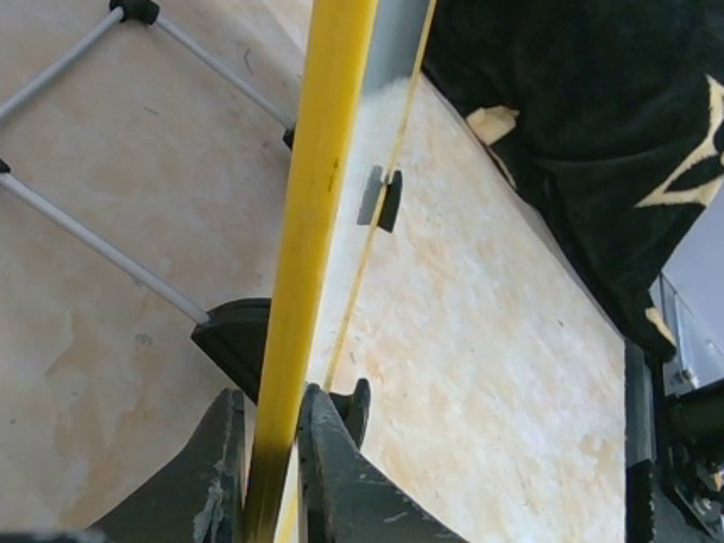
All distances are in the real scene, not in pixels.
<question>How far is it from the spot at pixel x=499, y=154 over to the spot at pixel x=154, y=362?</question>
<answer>46.4 cm</answer>
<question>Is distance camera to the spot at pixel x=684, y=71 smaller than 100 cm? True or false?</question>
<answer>true</answer>
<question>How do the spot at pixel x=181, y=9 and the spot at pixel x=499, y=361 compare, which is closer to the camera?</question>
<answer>the spot at pixel x=181, y=9</answer>
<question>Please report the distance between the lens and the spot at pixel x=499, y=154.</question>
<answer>64.6 cm</answer>
